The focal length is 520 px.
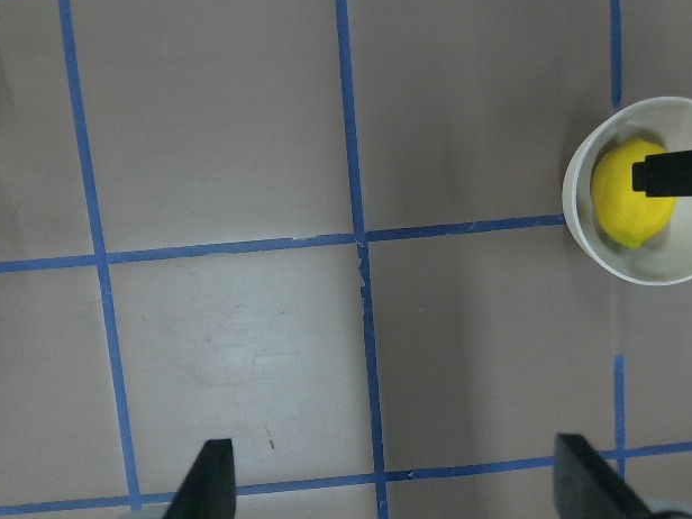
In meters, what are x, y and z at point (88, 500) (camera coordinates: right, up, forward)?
(-0.252, -0.235, 0.508)

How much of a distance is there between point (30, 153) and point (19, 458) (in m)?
0.291

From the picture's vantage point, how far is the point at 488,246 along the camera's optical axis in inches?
19.12

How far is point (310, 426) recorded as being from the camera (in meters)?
0.504

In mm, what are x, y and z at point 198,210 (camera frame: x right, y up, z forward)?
(-134, 44, 475)

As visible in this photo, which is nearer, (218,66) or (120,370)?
(218,66)

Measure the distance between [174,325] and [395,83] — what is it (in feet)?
0.984

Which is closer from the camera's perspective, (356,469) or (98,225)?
(98,225)

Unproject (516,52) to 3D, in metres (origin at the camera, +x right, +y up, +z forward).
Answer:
(0.152, 0.185, 0.464)

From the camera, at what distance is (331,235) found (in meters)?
0.481

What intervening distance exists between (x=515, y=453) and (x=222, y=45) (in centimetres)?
47.1

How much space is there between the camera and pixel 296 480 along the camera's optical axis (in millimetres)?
511

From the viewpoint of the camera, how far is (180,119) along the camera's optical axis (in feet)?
1.523

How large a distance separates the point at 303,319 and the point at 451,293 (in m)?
0.141

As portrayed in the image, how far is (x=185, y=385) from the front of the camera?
0.496 meters

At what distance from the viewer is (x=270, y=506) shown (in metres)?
0.513

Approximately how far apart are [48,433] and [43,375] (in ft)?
0.187

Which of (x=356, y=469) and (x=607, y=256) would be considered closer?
(x=607, y=256)

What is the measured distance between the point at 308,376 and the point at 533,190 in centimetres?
27.3

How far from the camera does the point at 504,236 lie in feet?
1.591

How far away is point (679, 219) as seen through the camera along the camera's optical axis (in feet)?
1.529
